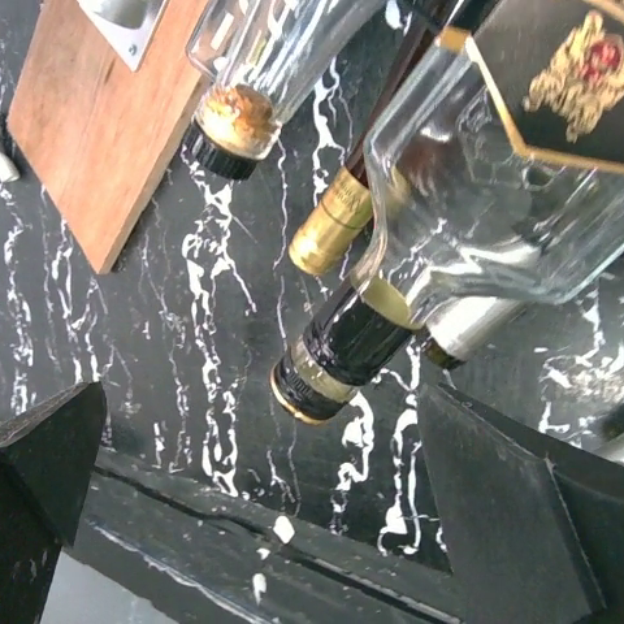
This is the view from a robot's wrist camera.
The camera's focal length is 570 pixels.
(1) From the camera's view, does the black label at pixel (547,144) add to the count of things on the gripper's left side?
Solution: no
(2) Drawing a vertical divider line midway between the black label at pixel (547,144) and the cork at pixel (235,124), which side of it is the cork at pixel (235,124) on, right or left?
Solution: left
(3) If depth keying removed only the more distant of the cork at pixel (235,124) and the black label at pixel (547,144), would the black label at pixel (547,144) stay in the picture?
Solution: yes
